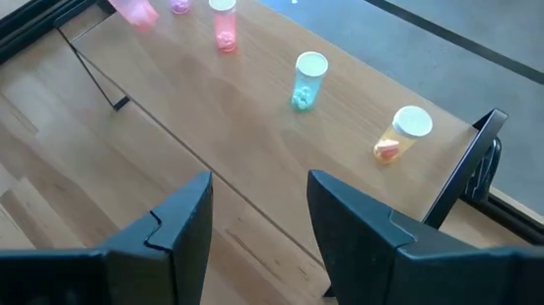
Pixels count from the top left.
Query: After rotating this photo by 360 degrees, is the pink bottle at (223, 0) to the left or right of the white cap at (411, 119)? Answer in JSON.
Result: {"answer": "left"}
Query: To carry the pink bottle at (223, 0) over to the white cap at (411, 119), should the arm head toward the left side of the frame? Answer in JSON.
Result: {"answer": "no"}
